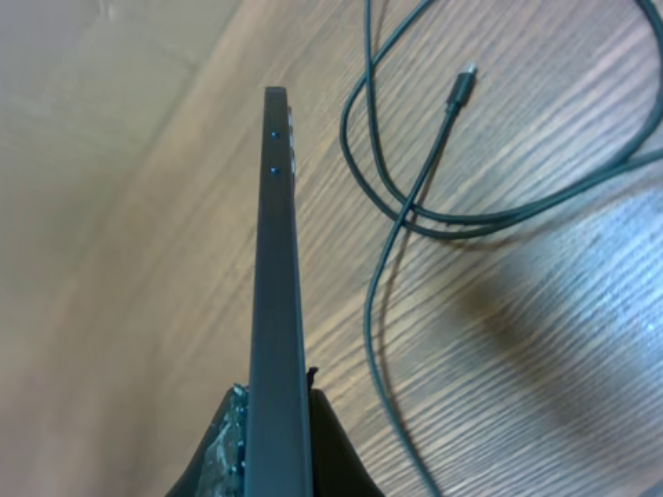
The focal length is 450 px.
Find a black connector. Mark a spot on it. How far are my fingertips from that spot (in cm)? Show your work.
Where the fingertips would meet: pixel (289, 411), depth ≈ 9.5 cm
Black connector: pixel (462, 90), depth ≈ 28.3 cm
Ahead = object depth - fingertip depth = 28.3 - 9.5 = 18.8 cm
Right of the fingertips ≈ 10.9 cm
Down from the fingertips ≈ -13.4 cm
Distance = √(ahead² + right² + down²) = √(18.8² + 10.9² + (-13.4)²) = 25.5 cm
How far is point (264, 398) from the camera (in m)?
0.07
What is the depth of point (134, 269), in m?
0.56
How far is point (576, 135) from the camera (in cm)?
23.6
